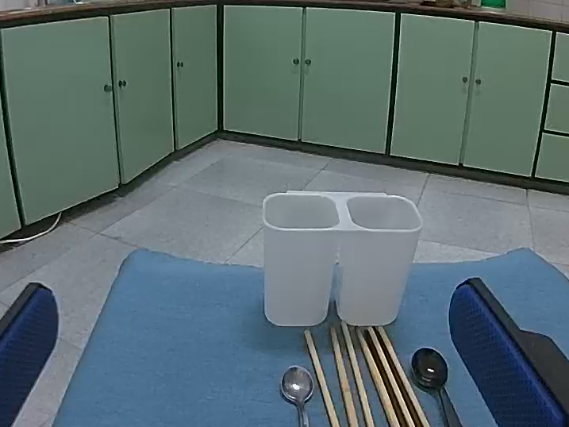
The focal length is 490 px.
Prompt: From the camera's perspective, is 'to the left of the silver spoon at pixel (294, 386)' a wrong description of where the black spoon at pixel (427, 361) is?
Response: yes

Prompt: If the silver spoon at pixel (294, 386) is struck on the side facing toward the black spoon at pixel (427, 361), which way does it get knocked from the camera's view, left or right?
Response: left

